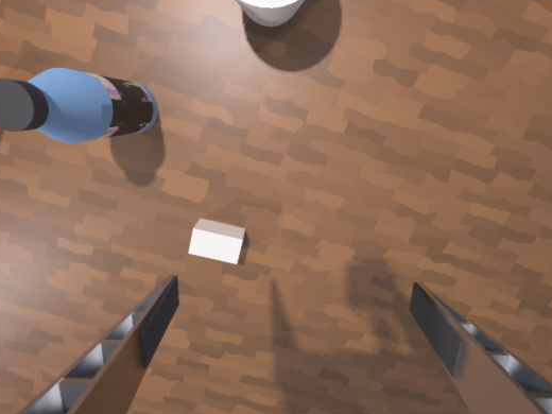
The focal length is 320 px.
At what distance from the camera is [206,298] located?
42.2 centimetres

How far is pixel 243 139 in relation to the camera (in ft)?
1.184

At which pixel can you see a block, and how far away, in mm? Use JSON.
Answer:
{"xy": [217, 240], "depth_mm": 359}

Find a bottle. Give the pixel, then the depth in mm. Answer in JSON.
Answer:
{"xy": [70, 105], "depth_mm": 212}

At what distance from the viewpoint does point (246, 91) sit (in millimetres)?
346

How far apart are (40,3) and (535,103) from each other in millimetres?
543

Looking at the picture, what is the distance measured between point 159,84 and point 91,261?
9.40 inches

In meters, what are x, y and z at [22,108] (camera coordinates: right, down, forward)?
(-0.149, -0.058, 0.183)

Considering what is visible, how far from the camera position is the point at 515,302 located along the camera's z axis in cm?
42.8

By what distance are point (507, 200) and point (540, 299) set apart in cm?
15.4

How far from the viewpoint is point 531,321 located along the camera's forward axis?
0.437 m

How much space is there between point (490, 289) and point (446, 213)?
127 mm

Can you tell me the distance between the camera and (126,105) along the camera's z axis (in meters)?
0.274

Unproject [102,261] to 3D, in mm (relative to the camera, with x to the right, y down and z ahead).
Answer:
(-222, 69, 404)

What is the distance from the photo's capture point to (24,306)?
0.422 m

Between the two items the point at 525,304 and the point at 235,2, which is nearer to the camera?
the point at 235,2

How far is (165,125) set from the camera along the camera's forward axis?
0.355m

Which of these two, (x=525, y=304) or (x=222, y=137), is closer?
(x=222, y=137)
